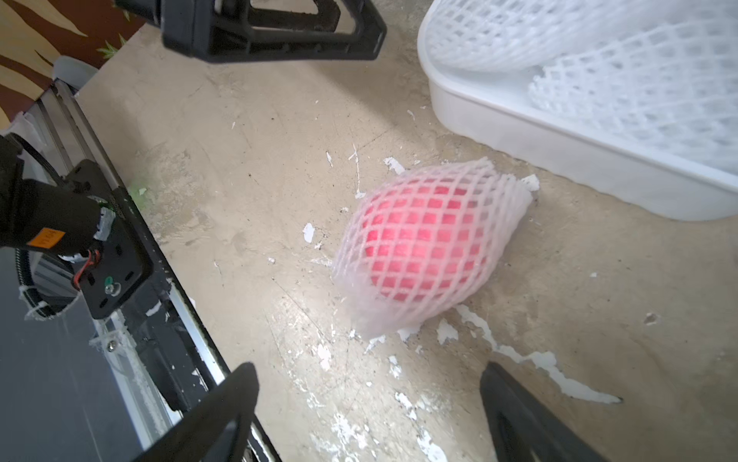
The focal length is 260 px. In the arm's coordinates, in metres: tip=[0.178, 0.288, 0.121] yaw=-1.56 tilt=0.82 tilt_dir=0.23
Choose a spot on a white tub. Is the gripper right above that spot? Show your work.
White tub: at (558, 159)
Spot straight below the gripper: (401, 351)
Gap right in the picture ≈ 0.115 m
Gap up in the picture ≈ 0.119 m
Picture right, in the arm's axes = (cos(yaw), sin(yaw)) = (cos(-1.56), sin(-1.56)) = (0.011, -1.000)
Picture up, in the arm's axes = (-sin(yaw), cos(yaw)) = (1.000, 0.011)
Move = gap right × picture right + gap up × picture up = 0.115 × (0.011, -1.000) + 0.119 × (1.000, 0.011) = (0.120, -0.114) m
Goal = tip + move = (0.178, 0.288) + (0.120, -0.114) = (0.298, 0.174) m
Distance to move = √(0.120² + (-0.114)²) = 0.166 m
Lined up (within 0.02 m)? 0.166 ≥ 0.02, so no
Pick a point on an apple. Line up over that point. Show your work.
Apple: at (423, 243)
Spot straight below the gripper: (401, 351)
Gap right in the picture ≈ 0.022 m
Gap up in the picture ≈ 0.056 m
Picture right, in the arm's axes = (cos(yaw), sin(yaw)) = (cos(-1.56), sin(-1.56)) = (0.011, -1.000)
Picture up, in the arm's axes = (-sin(yaw), cos(yaw)) = (1.000, 0.011)
Move = gap right × picture right + gap up × picture up = 0.022 × (0.011, -1.000) + 0.056 × (1.000, 0.011) = (0.056, -0.021) m
Goal = tip + move = (0.178, 0.288) + (0.056, -0.021) = (0.234, 0.267) m
Distance to move = √(0.056² + (-0.021)²) = 0.060 m
Lined up to begin with (within 0.02 m)? 0.060 ≥ 0.02, so no
